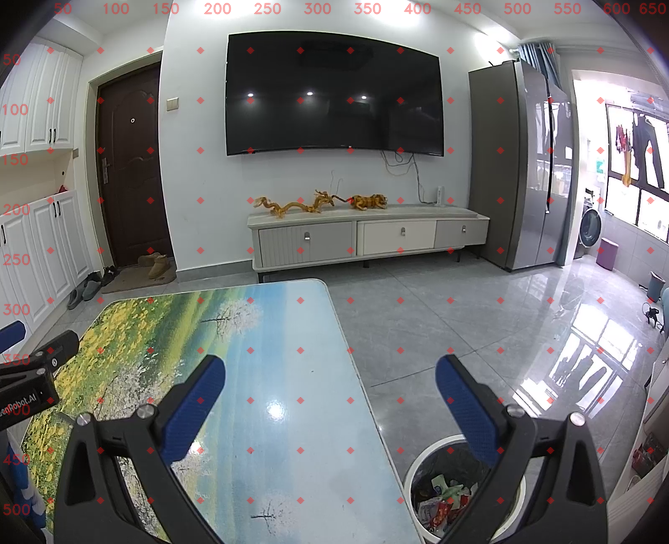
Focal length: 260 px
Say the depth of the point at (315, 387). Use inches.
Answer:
About 12 inches.
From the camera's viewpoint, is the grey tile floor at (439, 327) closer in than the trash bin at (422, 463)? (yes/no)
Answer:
No.
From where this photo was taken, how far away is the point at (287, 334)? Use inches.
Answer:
Looks like 16 inches.
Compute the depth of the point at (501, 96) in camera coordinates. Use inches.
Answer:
Estimated at 49 inches.
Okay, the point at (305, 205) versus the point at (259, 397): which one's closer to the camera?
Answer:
The point at (259, 397) is closer to the camera.
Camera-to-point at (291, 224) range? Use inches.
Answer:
I'd say 55 inches.
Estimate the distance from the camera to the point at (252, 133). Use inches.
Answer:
Maybe 51 inches.
